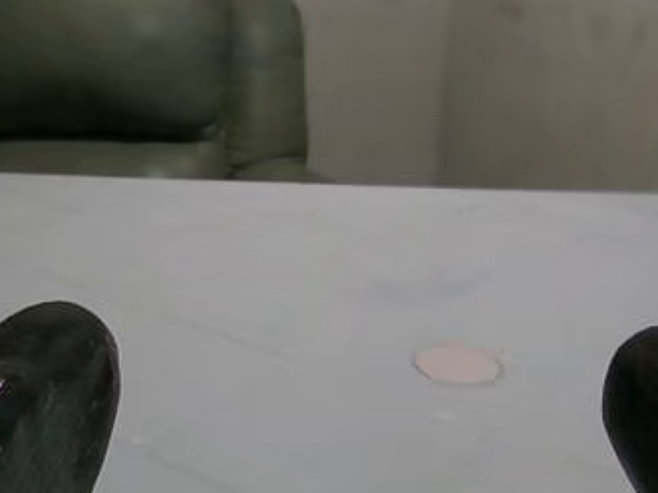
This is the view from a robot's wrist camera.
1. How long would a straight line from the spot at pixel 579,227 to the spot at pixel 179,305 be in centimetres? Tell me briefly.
Just about 47.5 cm.
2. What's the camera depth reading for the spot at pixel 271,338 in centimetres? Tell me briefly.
Estimated at 45.6 cm.
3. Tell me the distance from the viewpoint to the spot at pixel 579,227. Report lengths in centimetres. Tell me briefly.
Around 81.6 cm.
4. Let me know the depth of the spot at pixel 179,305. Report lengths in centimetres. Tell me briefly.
About 49.2 cm from the camera.
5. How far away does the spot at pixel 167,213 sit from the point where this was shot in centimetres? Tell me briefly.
Approximately 79.6 cm.
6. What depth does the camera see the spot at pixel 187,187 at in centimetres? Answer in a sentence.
It's about 86.9 cm away.
